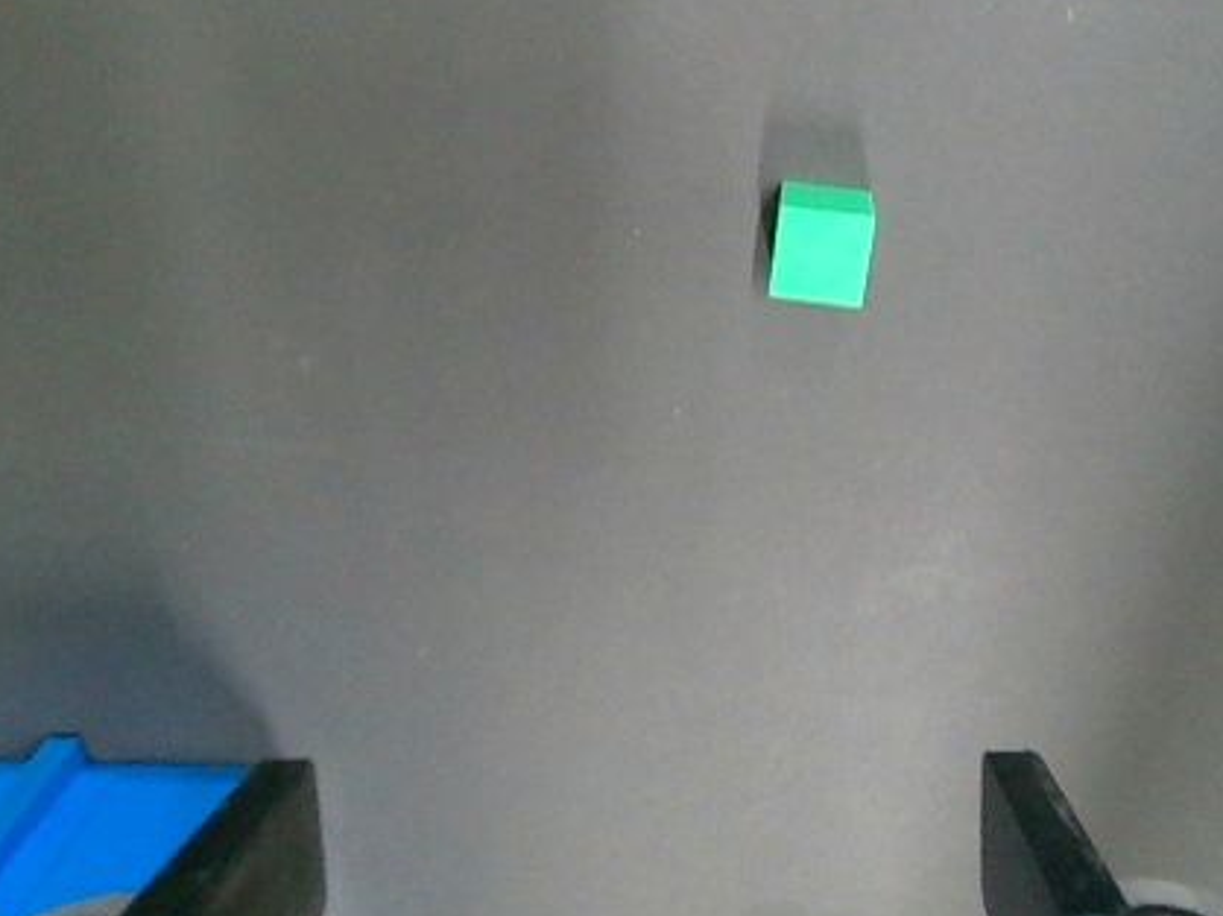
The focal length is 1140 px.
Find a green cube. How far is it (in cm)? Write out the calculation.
Location: (823, 220)
Edges: (815, 304), (830, 185)
Span in pixels = √((830 − 815)² + (304 − 185)²) = 120 px
Real span ≈ 4.6 cm
Distance = focal length × real span / span in pixels = 1140 × 4.6 / 120 = 43.7 cm
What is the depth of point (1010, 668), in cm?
54.0
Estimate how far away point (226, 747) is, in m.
0.59
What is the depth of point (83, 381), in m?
0.50
